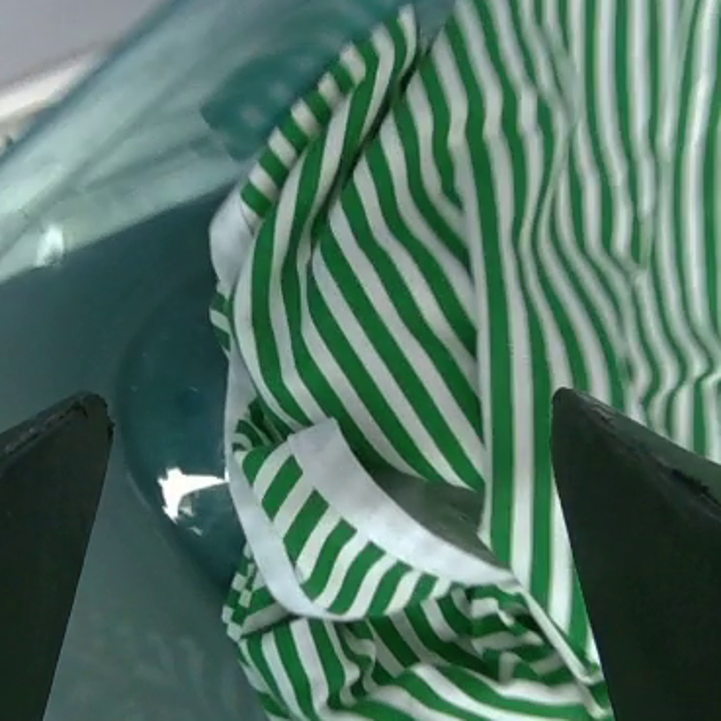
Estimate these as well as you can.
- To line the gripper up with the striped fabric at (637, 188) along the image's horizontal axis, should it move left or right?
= right
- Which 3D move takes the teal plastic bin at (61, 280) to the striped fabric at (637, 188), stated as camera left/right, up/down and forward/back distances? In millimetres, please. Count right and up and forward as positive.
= 151, 26, 23
